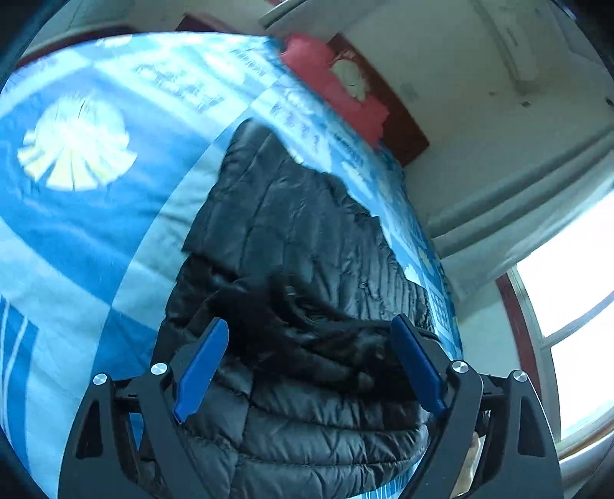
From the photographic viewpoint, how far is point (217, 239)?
15.7cm

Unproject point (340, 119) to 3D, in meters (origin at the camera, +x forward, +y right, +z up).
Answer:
(1.023, 0.156, 0.676)

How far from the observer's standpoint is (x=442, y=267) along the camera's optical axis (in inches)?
36.76

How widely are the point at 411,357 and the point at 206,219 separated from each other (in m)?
0.159

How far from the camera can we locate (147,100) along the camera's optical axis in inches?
7.62

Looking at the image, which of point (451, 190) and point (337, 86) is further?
point (451, 190)

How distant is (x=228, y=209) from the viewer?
0.588ft

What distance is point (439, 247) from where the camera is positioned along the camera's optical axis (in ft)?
3.366

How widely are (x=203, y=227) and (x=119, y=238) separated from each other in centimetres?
6.9

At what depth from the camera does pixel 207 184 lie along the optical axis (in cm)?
22.5

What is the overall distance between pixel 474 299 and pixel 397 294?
79.4 cm

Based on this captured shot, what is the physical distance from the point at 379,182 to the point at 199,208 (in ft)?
2.820

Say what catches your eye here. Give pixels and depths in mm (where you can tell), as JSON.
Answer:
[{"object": "blue patterned bed", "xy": [96, 238]}, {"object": "black quilted puffer jacket", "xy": [291, 245], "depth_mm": 218}, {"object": "red pillow", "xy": [334, 84], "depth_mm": 1047}]

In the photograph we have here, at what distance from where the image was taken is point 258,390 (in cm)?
13.9

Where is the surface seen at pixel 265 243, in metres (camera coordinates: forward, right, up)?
(0.193, -0.036, 0.010)

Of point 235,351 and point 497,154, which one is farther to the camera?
point 497,154

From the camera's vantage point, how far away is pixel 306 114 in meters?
0.655
